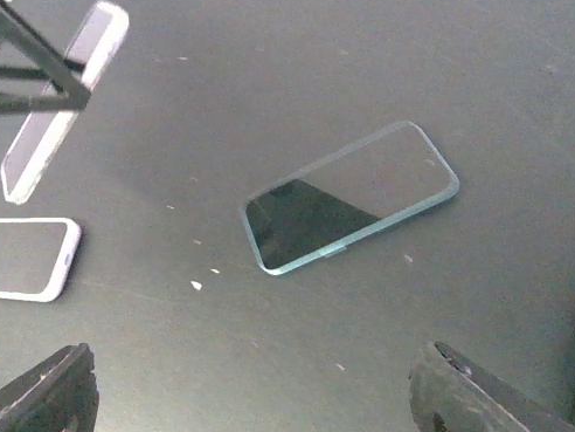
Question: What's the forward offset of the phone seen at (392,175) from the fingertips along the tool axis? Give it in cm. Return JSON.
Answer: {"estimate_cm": 23.8}

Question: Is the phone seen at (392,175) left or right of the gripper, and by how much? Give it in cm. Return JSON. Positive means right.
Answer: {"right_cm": 10.2}

